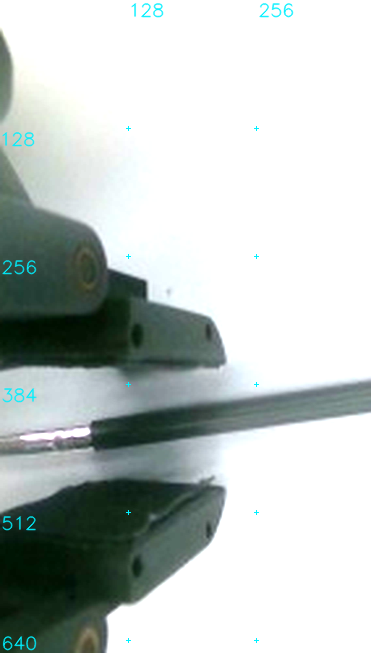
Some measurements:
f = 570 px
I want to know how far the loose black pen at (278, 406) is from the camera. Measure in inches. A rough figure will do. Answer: 4
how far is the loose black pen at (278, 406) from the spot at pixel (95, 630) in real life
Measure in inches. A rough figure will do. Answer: 2
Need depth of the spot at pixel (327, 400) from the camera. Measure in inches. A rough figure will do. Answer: 4
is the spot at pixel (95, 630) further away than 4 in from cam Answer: No.
